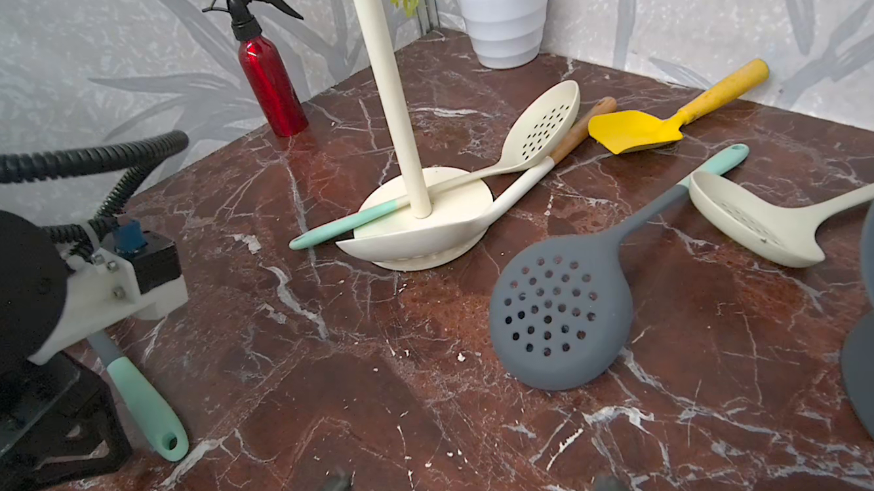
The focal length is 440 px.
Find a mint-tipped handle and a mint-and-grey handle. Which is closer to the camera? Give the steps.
Mint-tipped handle: at (357, 219), depth: about 43.2 cm
Mint-and-grey handle: at (156, 418), depth: about 31.5 cm
Comparison: 31.5 < 43.2
Answer: mint-and-grey handle
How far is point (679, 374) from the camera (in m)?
0.291
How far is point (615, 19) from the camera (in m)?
0.582
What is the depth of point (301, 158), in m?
0.556
